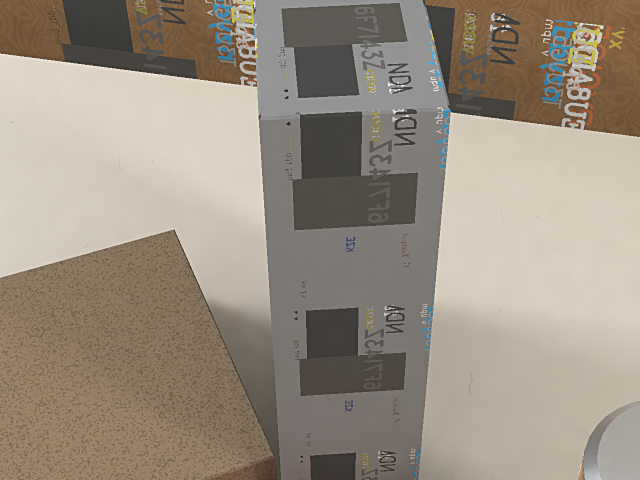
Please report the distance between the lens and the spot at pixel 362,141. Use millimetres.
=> 344
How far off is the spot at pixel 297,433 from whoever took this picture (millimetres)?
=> 446
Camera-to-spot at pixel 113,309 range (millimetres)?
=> 535
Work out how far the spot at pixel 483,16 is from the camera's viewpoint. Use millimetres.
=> 704
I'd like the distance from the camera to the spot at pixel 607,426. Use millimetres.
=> 395
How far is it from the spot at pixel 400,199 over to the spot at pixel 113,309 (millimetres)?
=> 216
